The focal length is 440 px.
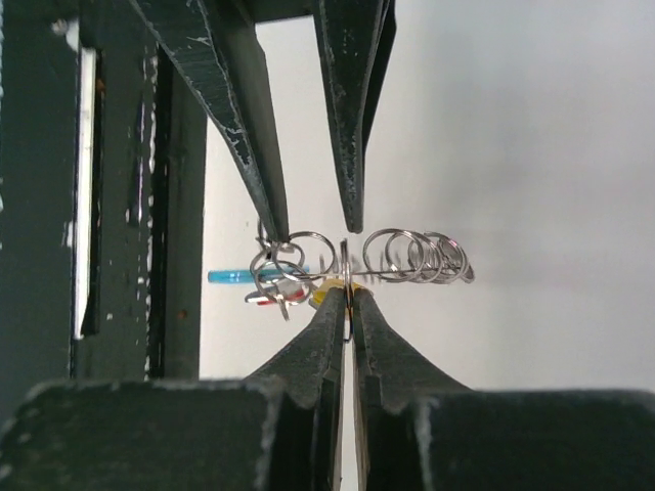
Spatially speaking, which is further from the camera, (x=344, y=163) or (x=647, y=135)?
(x=647, y=135)

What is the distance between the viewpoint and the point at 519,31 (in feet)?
1.20

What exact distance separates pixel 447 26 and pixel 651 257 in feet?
0.89

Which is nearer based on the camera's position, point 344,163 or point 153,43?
point 344,163

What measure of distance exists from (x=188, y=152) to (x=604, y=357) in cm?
40.2

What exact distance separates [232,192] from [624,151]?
1.120 ft

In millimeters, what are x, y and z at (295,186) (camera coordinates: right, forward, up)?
(-26, 367, 49)

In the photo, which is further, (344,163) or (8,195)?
(8,195)

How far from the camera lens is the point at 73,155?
0.36 metres

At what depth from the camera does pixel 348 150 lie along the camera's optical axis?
128 mm

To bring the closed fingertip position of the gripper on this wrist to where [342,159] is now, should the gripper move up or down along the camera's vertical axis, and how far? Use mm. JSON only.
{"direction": "up", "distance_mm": 43}

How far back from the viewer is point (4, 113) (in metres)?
0.36

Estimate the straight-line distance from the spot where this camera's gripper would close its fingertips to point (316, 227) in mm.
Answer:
221

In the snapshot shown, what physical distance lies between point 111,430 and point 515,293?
1.263 feet

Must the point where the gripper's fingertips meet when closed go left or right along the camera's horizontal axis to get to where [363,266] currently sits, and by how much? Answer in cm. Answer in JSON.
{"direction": "right", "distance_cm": 2.3}

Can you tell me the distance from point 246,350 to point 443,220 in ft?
0.65

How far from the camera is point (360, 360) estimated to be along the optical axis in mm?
88

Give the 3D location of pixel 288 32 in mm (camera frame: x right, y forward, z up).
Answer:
(-32, 364, 176)

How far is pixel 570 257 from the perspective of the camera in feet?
1.22

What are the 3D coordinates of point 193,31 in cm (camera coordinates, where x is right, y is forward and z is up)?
(-3.3, 11.0, 5.3)

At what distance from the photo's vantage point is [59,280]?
36.2 centimetres

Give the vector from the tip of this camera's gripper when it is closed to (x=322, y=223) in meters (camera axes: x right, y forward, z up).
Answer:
(-0.011, 0.219, 0.036)

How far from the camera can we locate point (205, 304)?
36.9 cm

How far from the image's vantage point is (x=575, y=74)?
36.7cm

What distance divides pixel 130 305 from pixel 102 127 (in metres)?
0.15
